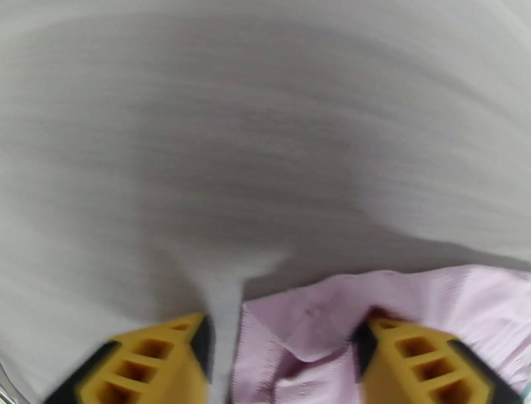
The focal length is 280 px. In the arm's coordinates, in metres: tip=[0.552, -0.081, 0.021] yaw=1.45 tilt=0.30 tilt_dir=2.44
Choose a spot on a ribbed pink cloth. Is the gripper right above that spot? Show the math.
Ribbed pink cloth: pixel (295, 357)
Going straight down, the gripper lands at: (283, 332)
Offset right in the picture ≈ 0.004 m
Offset up in the picture ≈ -0.010 m
Picture right, in the arm's axes = (cos(yaw), sin(yaw)) = (cos(1.45), sin(1.45)) = (0.121, 0.993)
Picture up, in the arm's axes = (-sin(yaw), cos(yaw)) = (-0.993, 0.121)
Move = offset right × picture right + offset up × picture up = 0.004 × (0.121, 0.993) + (-0.010) × (-0.993, 0.121) = (0.010, 0.003) m
Goal = tip + move = (0.552, -0.081) + (0.010, 0.003) = (0.562, -0.078) m
Length of the move = √(0.010² + 0.003²) = 0.010 m
Lined up (within 0.02 m)? 0.010 < 0.02, so yes
